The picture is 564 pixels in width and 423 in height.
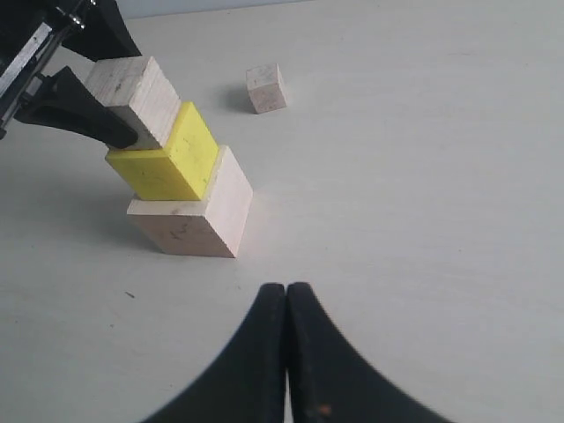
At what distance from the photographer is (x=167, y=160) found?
13.39 inches

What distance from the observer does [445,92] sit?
0.479 meters

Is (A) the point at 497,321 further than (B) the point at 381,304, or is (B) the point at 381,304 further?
(B) the point at 381,304

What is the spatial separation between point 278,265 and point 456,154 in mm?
205

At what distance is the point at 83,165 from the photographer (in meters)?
0.586

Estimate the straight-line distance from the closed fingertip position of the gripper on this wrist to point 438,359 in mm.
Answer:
256

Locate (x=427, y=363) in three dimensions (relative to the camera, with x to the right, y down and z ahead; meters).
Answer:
(0.111, 0.127, 0.330)

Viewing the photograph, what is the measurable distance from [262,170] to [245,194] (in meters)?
0.049

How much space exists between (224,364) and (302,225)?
356mm

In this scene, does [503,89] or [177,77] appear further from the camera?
[177,77]

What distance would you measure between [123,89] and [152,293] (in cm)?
21.5

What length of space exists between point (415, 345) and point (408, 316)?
0.023 meters

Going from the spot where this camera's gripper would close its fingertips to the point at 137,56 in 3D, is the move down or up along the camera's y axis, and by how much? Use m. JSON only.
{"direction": "up", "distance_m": 0.136}

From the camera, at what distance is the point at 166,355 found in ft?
1.290

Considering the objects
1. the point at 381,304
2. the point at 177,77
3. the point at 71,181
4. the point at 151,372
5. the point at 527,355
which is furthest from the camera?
the point at 177,77

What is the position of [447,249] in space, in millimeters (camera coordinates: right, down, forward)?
(144, 48, 376)

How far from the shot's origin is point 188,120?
36.1 centimetres

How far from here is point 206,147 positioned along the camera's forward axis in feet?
1.280

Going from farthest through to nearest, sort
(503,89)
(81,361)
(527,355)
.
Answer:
(503,89)
(81,361)
(527,355)

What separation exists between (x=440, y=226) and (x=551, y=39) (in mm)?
268

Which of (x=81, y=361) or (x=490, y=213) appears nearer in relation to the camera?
(x=490, y=213)

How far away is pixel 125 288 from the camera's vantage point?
449mm

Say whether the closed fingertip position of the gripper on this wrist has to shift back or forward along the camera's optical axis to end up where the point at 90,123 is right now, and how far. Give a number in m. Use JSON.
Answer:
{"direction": "forward", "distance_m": 0.176}

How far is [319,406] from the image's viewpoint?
64 mm

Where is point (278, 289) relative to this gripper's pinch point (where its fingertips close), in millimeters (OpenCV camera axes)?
(-2, -9, -9)

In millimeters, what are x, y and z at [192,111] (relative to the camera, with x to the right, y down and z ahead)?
(-75, -70, 369)

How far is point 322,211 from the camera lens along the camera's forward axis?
43.5 cm
